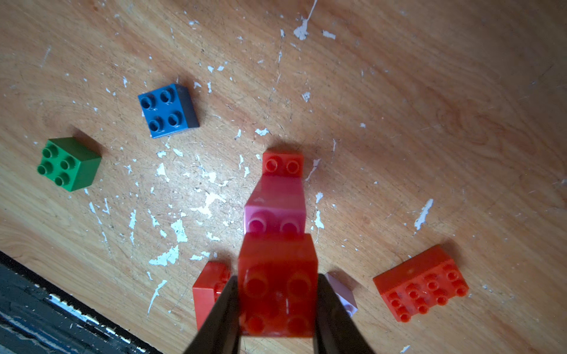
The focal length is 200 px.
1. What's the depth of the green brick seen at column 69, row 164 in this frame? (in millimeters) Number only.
165
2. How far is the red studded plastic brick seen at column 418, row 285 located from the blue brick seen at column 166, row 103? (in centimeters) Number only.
24.6
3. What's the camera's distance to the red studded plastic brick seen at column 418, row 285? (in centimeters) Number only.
16.7
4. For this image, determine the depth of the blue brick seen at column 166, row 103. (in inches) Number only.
5.9
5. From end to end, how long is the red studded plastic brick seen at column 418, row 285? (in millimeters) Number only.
62
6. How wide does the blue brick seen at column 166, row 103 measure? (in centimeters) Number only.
3.6
